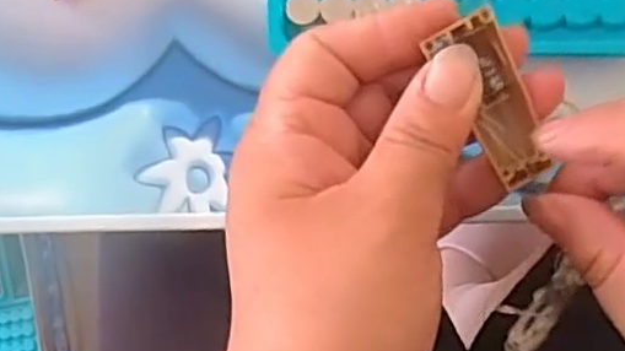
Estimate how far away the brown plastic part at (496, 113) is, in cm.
22.2
